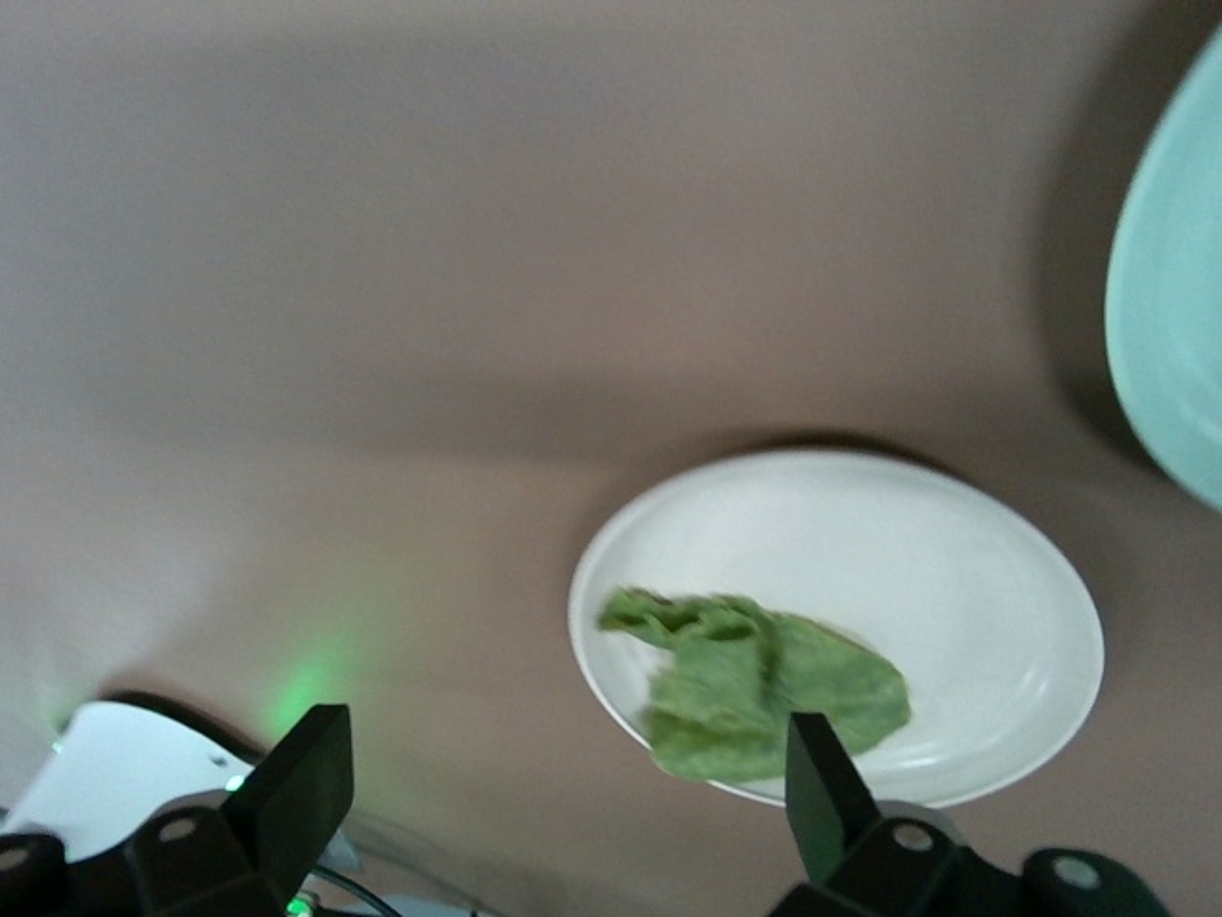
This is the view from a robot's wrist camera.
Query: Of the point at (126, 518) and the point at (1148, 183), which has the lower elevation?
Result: The point at (126, 518)
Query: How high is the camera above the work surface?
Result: 22.4 centimeters
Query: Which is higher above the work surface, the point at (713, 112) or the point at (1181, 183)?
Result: The point at (1181, 183)
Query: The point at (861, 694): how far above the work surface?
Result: 1.6 centimeters
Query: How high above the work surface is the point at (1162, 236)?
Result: 2.1 centimeters
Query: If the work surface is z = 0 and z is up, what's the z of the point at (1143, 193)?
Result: 2.8 centimeters
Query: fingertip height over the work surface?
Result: 13.5 centimeters
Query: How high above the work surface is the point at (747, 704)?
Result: 2.5 centimeters
